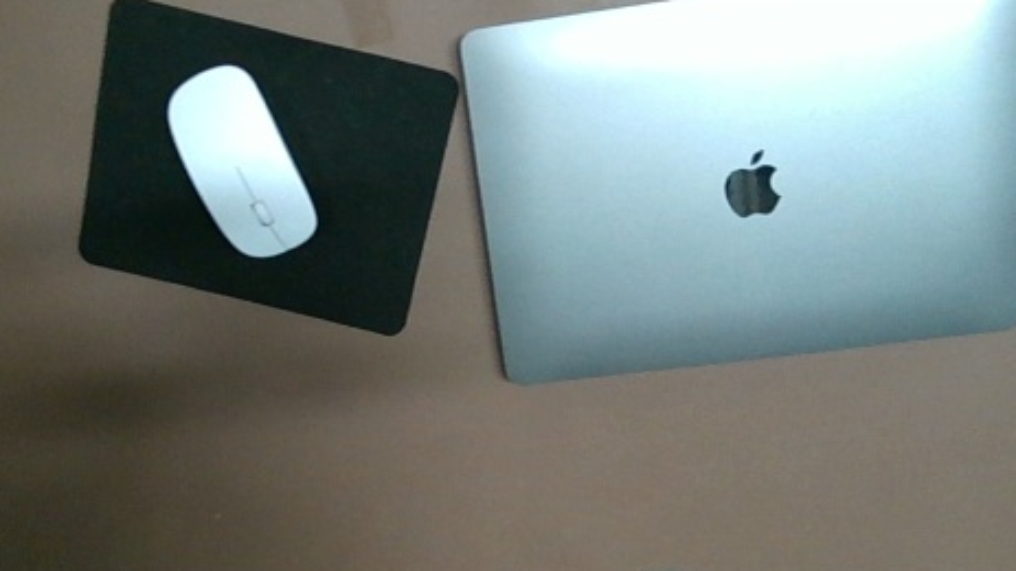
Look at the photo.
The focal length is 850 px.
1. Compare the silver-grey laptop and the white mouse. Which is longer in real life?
silver-grey laptop
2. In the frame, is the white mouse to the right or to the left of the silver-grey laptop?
left
